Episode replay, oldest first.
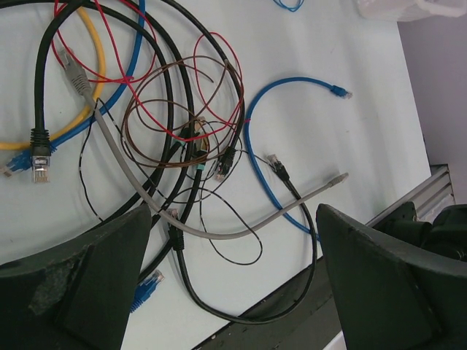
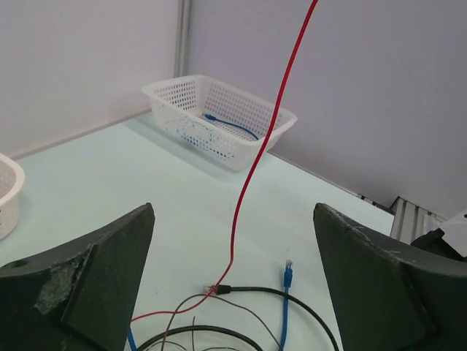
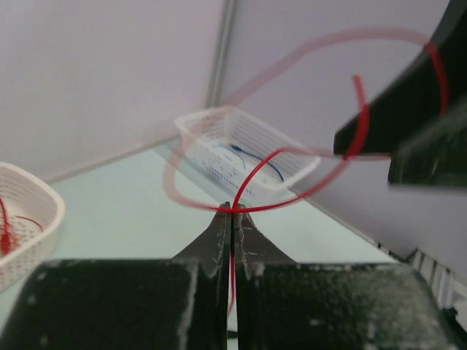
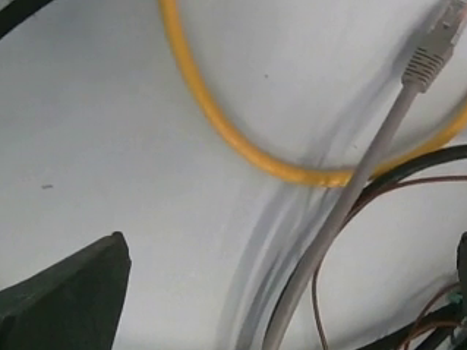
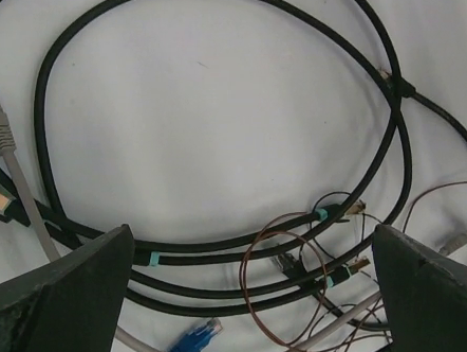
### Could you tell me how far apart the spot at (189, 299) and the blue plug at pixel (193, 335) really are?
Around 0.024m.

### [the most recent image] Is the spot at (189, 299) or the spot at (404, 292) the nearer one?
The nearer one is the spot at (404, 292).

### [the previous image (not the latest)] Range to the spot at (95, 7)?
0.188m, roughly.

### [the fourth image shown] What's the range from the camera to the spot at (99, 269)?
It's 0.132m away.

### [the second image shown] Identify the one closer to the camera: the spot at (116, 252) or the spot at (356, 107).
The spot at (116, 252) sits closer.

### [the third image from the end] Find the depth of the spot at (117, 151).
About 0.764m.

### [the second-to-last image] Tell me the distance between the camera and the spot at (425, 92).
About 0.220m.

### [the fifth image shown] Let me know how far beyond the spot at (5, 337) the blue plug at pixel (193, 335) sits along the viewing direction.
0.201m more distance.

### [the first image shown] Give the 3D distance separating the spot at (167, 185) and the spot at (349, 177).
It's about 0.318m.

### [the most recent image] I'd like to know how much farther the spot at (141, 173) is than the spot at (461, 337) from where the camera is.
by 0.193m

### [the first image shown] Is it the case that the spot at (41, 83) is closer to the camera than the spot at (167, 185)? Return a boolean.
true

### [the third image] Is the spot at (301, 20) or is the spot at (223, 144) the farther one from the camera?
The spot at (223, 144) is more distant.

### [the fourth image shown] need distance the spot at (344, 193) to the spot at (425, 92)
roughly 0.054m

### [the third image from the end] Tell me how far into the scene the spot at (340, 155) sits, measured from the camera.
0.160m from the camera.

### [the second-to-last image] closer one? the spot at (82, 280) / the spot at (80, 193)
Pretty sure it's the spot at (82, 280).

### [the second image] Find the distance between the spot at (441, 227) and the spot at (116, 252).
My estimate is 0.442m.

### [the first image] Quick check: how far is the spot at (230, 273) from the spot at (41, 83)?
The distance is about 0.266m.

